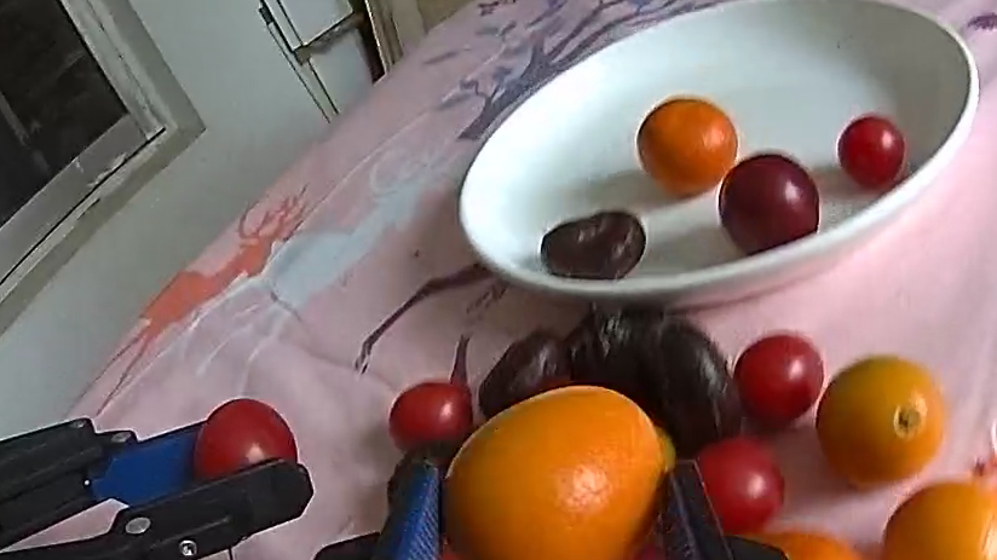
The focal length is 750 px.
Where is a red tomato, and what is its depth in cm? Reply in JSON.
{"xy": [781, 374], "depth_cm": 22.2}
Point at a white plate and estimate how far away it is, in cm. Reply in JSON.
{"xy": [794, 68], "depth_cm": 39.6}
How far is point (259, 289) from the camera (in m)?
0.483
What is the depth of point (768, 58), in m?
0.410
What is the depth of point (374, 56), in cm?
176.5
